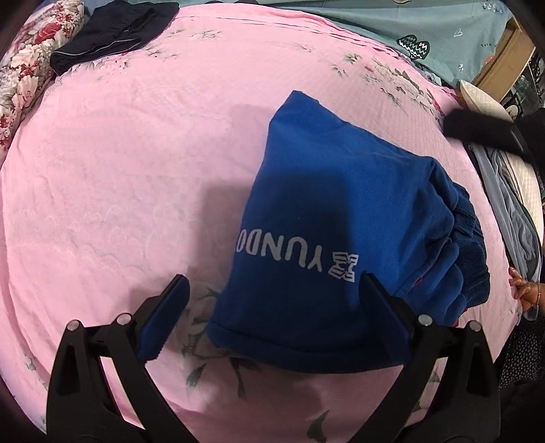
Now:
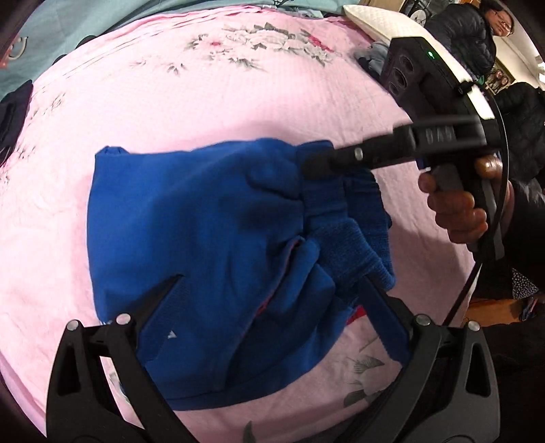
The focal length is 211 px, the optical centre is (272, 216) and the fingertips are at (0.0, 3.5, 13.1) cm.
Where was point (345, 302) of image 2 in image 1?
[465, 298]
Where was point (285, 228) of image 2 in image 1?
[440, 228]
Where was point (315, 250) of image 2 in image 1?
[457, 252]
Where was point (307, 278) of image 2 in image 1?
[447, 271]
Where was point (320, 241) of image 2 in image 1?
[459, 247]
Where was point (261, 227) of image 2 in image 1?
[424, 220]
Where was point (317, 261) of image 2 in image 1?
[455, 261]
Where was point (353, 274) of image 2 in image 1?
[474, 278]
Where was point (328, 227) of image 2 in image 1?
[463, 241]
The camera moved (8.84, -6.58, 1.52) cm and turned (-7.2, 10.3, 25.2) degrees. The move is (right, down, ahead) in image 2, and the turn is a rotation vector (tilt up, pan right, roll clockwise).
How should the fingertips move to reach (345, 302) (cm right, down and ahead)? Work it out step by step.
Same point in image 1: (465, 298)
Lens distortion: too large to triangulate
Estimated depth ~ 11.2 cm
Right of the camera ~ 4.3 cm
Down from the camera ~ 5.1 cm
From the fingertips = (right, down, depth) - fingertips = (4.3, 5.1, 11.2) - (0.0, 3.5, 13.1) = (4.3, 1.6, -1.9) cm
Between the fingers? maybe
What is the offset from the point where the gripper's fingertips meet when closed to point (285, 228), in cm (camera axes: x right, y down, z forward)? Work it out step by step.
Same point in image 1: (440, 228)
Lens distortion: too large to triangulate
Estimated depth ~ 12.7 cm
Right of the camera = (x - centre x) * depth / focal length = (285 - 272) * 12.7 / 211 = 0.8 cm
Down from the camera = (y - centre y) * depth / focal length = (228 - 216) * 12.7 / 211 = 0.7 cm
From the fingertips = (right, down, depth) - fingertips = (0.8, 0.7, 12.7) - (0.0, 3.5, 13.1) = (0.8, -2.8, -0.4) cm
Between the fingers? no
